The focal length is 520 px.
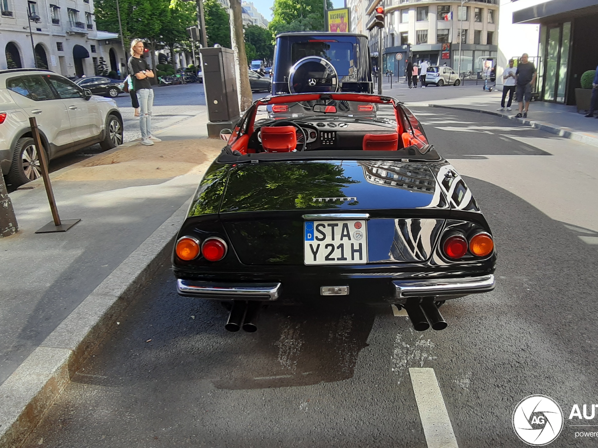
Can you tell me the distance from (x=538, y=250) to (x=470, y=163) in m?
4.38

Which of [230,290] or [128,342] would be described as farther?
[128,342]

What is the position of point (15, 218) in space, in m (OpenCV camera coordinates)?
(-2.87, -0.06, 5.31)

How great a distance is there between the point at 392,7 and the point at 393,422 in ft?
249

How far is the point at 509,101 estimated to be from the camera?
18343mm

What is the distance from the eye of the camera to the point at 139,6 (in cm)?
5489

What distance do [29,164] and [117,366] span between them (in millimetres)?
5993

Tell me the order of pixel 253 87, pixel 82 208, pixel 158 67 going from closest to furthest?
pixel 82 208
pixel 253 87
pixel 158 67

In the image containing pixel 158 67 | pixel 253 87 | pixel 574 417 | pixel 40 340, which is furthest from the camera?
pixel 158 67

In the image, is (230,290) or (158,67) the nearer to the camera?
(230,290)

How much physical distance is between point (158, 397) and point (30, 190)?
535 cm

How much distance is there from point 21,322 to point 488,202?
511cm

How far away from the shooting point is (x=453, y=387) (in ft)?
8.99

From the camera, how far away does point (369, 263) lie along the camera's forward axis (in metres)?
2.69

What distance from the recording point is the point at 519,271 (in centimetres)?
423

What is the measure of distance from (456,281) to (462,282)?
3 centimetres

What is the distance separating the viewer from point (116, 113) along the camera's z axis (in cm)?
1100

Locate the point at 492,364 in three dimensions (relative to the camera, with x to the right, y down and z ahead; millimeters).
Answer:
(1093, 793, 2948)

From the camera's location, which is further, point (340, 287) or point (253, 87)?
point (253, 87)

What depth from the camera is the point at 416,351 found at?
3.10 meters

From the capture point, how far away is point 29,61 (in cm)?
4437

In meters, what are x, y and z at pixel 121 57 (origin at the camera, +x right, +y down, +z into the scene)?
(-21.91, -20.49, 64.52)

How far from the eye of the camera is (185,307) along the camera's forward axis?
12.3 ft
